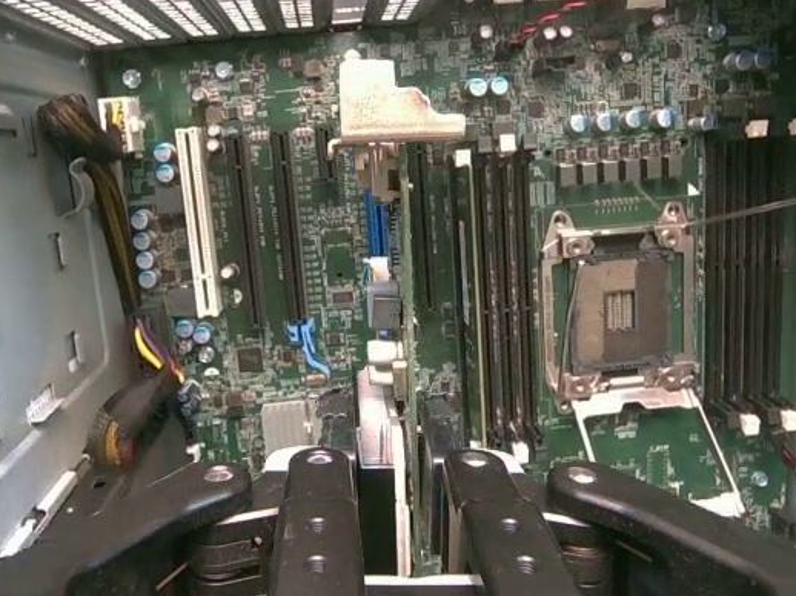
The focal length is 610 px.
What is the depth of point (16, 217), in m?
0.196
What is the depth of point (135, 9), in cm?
20.4
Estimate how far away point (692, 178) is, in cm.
29.0
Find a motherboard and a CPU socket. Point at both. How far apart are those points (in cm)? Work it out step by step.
Motherboard: at (507, 252), depth ≈ 28.7 cm
CPU socket: at (616, 309), depth ≈ 29.5 cm
Offset in the image plane ≈ 6.3 cm
Depth offset = 29.5 - 28.7 = 0.8 cm
Total distance = √(offset in the image plane² + depth offset²) = √(6.3² + 0.8²) = 6.4 cm
